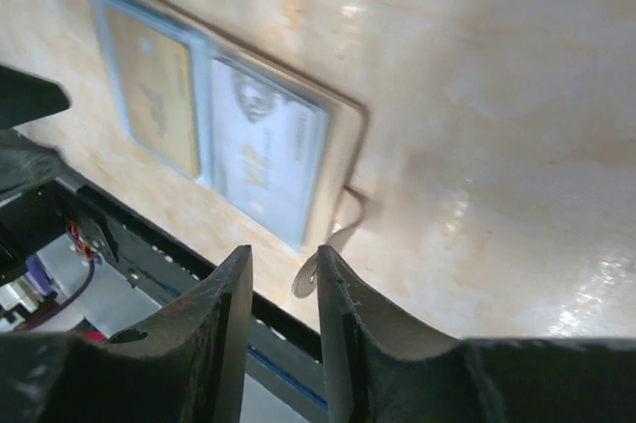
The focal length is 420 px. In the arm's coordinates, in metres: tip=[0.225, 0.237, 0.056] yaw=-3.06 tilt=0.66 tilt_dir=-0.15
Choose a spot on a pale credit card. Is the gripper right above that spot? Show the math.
Pale credit card: pixel (269, 124)
Where the gripper would land: (353, 183)
Gap right in the picture ≈ -0.039 m
Gap up in the picture ≈ 0.018 m
Picture right, in the arm's axes = (cos(yaw), sin(yaw)) = (cos(-3.06), sin(-3.06)) = (-0.997, -0.082)
Picture up, in the arm's axes = (-sin(yaw), cos(yaw)) = (0.082, -0.997)
Move = gap right · picture right + gap up · picture up = -0.039 · (-0.997, -0.082) + 0.018 · (0.082, -0.997) = (0.040, -0.015) m
New position = tip + move = (0.225, 0.237) + (0.040, -0.015) = (0.265, 0.222) m
Distance to move = √(0.040² + (-0.015)²) = 0.043 m
Lined up (within 0.02 m)? 0.043 ≥ 0.02, so no
